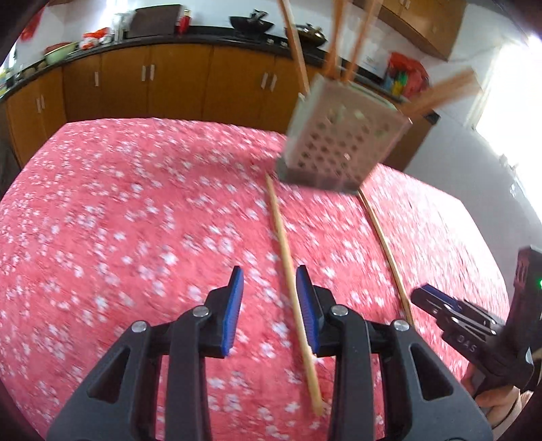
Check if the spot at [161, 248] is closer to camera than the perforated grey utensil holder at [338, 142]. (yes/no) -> yes
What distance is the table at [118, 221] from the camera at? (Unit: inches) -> approximately 6.4 in
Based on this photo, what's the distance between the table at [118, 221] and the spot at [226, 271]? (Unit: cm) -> approximately 11.7 cm
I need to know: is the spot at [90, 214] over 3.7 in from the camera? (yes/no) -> yes
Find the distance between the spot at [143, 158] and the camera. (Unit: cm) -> approximately 22.4 cm
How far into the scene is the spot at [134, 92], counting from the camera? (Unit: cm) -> approximately 90.9 cm
